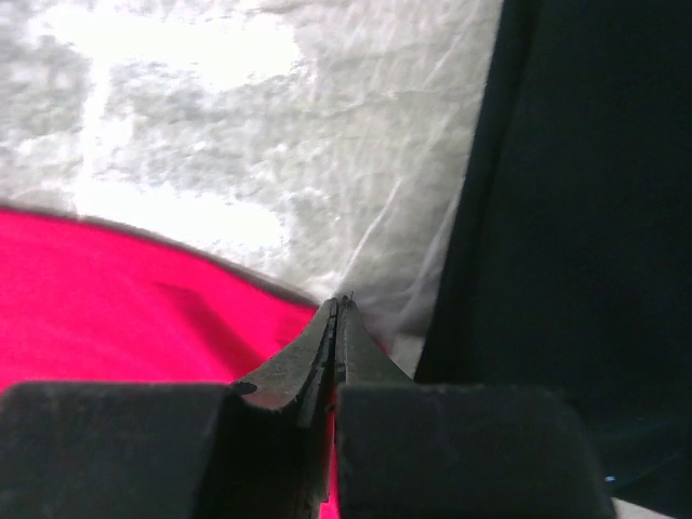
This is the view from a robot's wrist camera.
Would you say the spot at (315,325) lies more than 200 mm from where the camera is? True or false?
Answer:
false
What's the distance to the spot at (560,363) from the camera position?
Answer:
121 mm
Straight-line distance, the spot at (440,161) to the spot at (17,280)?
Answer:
164 mm
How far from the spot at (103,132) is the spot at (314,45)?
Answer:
74 mm
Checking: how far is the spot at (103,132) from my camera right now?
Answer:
134 mm
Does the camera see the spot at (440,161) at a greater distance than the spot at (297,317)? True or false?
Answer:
false
